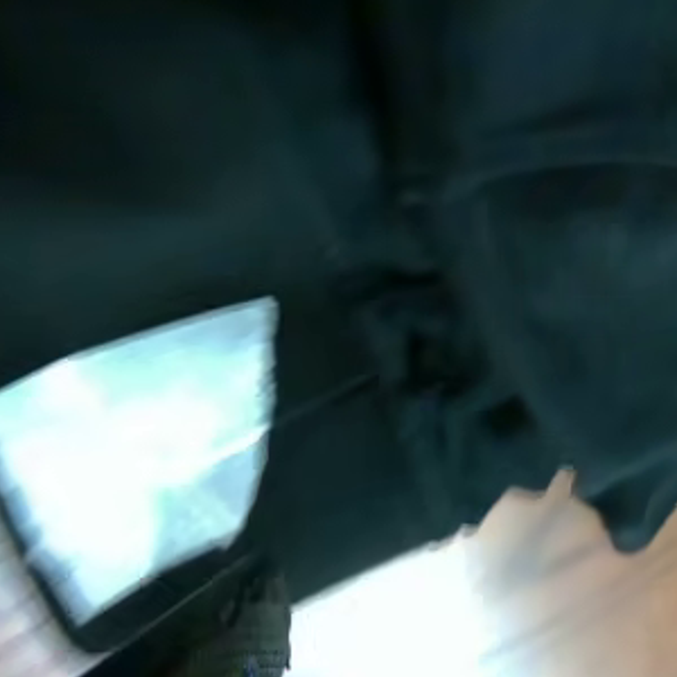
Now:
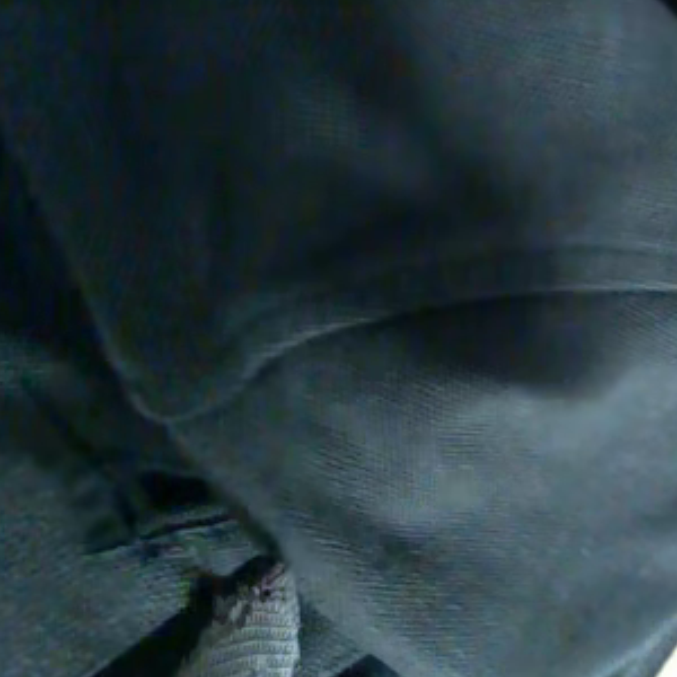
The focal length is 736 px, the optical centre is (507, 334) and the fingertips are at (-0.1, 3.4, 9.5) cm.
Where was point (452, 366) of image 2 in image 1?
[577, 202]
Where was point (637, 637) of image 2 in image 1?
[674, 437]
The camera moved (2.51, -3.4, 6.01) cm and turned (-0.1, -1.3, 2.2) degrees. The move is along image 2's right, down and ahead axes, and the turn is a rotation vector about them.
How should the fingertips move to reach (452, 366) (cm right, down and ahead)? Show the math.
Same point in image 1: (577, 202)
Lens distortion: small
With the camera's turn undone = (577, 202) rotated by (0.1, 1.3, -2.2) degrees = (589, 197)
Shift in y = 197 - 366 = -169 px
Pixels from centre = 197 - 334 = -137 px
Depth = (focal length * move down - pixels from centre * move ahead) / shift = (736 * (-3.4) - (-137) * 6.01) / (-169) = (-2502.4 - (-823.37)) / (-169) = -1679.03 / (-169) = 9.9 cm
Right of the camera = (x - centre x) * depth / focal length = (452 - 507) * 9.9 / 736 = -0.7 cm
Down from the camera = (y - centre y) * depth / focal length = (366 - 334) * 9.9 / 736 = 0.4 cm
From the fingertips = (right, down, depth) - fingertips = (-0.7, 0.4, 9.9) - (-0.1, 3.4, 9.5) = (-0.6, -3.0, 0.4) cm
Between the fingers? no
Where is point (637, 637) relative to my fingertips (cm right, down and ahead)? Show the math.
Same point in image 1: (674, 437)
Lens distortion: small
With the camera's turn undone = (674, 437) rotated by (0.1, 1.3, -2.2) degrees = (695, 429)
Shift in y = 429 - 637 = -208 px
Pixels from centre = 429 - 334 = 95 px
Depth = (focal length * move down - pixels from centre * move ahead) / shift = (736 * (-3.4) - 95 * 6.01) / (-208) = (-2502.4 - 570.95) / (-208) = -3073.35 / (-208) = 14.8 cm
Right of the camera = (x - centre x) * depth / focal length = (637 - 507) * 14.8 / 736 = 2.6 cm
Down from the camera = (y - centre y) * depth / focal length = (637 - 334) * 14.8 / 736 = 6.1 cm
From the fingertips = (right, down, depth) - fingertips = (2.6, 6.1, 14.8) - (-0.1, 3.4, 9.5) = (2.7, 2.7, 5.3) cm
Between the fingers? no
